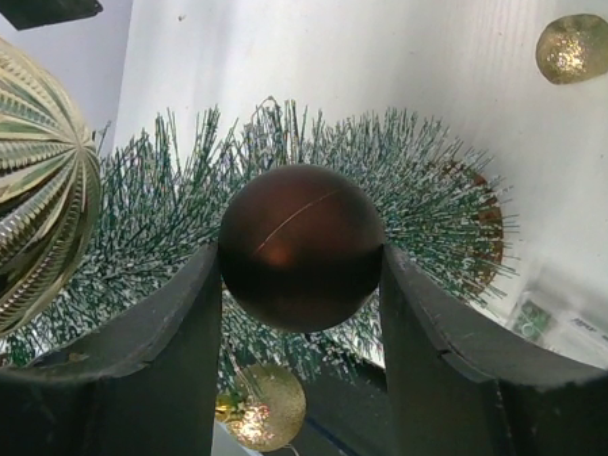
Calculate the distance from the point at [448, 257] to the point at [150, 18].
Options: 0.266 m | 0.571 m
0.571 m
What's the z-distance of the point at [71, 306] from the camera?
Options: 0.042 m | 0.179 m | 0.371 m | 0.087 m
0.179 m
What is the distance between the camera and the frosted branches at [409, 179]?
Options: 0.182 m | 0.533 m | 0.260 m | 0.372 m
0.260 m
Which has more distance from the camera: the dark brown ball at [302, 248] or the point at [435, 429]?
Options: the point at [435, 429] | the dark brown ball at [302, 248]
the dark brown ball at [302, 248]
